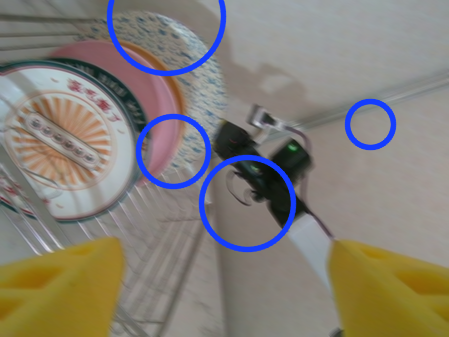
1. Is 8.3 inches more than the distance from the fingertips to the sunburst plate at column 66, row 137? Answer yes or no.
No
